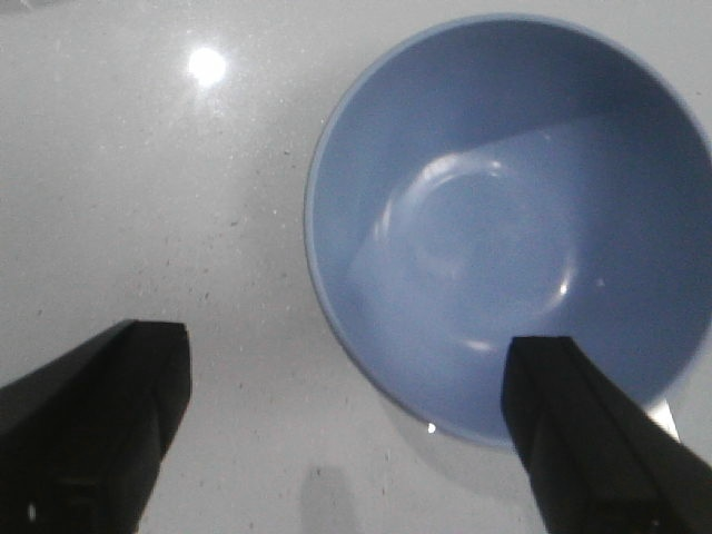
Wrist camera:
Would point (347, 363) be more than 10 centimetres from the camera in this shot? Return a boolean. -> True
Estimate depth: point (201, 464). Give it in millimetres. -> 212 millimetres.
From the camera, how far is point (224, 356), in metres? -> 0.218 metres.
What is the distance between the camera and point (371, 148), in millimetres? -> 200 millimetres.
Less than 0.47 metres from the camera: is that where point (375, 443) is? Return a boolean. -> True
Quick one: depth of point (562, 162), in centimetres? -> 21.8 centimetres.
